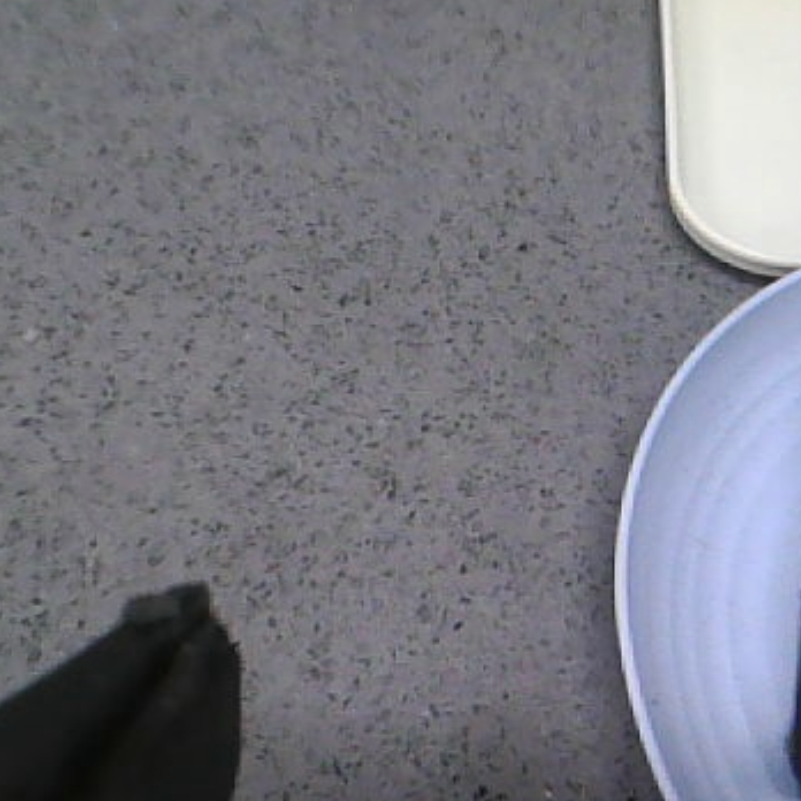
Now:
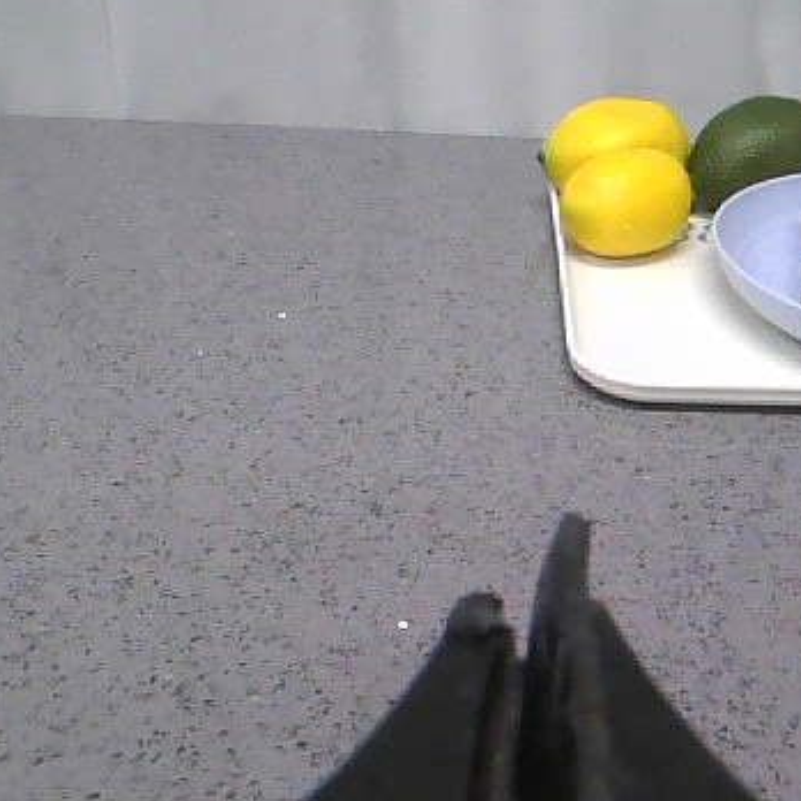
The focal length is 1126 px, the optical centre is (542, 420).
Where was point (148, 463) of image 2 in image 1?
[72, 378]
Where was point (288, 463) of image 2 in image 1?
[269, 383]
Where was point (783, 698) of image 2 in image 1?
out of view
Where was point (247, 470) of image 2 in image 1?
[211, 397]
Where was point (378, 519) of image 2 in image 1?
[392, 498]
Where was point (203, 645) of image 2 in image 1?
hidden
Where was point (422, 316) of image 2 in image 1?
[460, 84]
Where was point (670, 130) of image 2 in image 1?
out of view
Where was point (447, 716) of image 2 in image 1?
on the gripper
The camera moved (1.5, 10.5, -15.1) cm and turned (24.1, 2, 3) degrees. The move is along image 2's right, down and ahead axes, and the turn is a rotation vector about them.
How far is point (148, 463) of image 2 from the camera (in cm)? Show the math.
Same point in image 1: (72, 378)
Lens distortion: small
Corrected for the turn = (72, 378) rotated by (-24.1, -2, -3) degrees = (-5, 907)
Shift in y = 907 − 463 = 444 px
Pixels from centre = 907 − 420 = 487 px
Depth = (focal length × move down − pixels from centre × move ahead) ÷ shift = (1126 × 10.5 − 487 × (-15.1)) ÷ 444 = (11823 − (-7353.7)) ÷ 444 = 19176.7 ÷ 444 = 43.2 cm
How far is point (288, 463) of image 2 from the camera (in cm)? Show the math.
Same point in image 1: (269, 383)
Lens distortion: small
Corrected for the turn = (269, 383) rotated by (-24.1, -2, -3) degrees = (213, 900)
Shift in y = 900 − 463 = 437 px
Pixels from centre = 900 − 420 = 480 px
Depth = (focal length × move down − pixels from centre × move ahead) ÷ shift = (1126 × 10.5 − 480 × (-15.1)) ÷ 437 = (11823 − (-7248)) ÷ 437 = 19071 ÷ 437 = 43.6 cm
